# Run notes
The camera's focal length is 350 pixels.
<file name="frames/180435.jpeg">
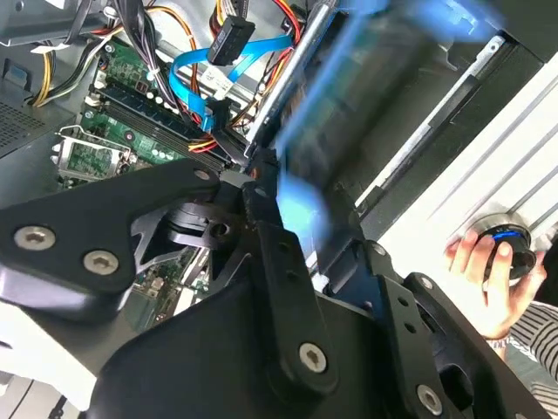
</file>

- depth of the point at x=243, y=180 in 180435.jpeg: 12.6 cm.
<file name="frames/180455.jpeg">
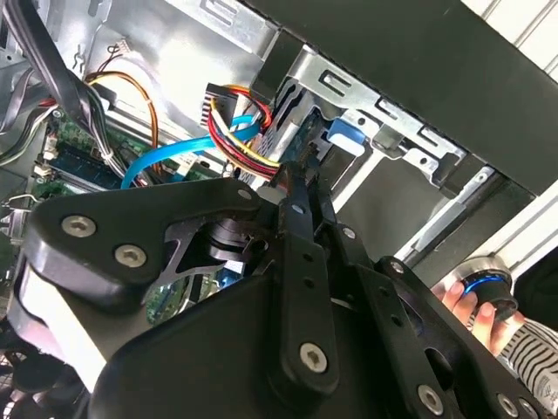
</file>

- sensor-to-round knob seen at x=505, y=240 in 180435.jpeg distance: 39.1 cm.
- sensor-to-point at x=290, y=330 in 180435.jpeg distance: 6.6 cm.
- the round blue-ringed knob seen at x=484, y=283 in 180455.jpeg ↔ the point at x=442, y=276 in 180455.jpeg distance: 26.9 cm.
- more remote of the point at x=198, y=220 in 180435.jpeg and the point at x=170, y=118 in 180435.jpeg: The point at x=170, y=118 in 180435.jpeg.
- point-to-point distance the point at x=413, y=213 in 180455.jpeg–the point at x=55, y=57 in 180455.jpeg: 19.8 cm.
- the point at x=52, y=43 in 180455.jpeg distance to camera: 15.7 cm.
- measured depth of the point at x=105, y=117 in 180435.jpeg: 35.1 cm.
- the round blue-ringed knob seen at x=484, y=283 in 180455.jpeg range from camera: 38.9 cm.
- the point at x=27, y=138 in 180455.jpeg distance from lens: 29.4 cm.
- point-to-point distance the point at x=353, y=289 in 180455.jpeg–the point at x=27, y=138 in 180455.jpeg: 31.7 cm.
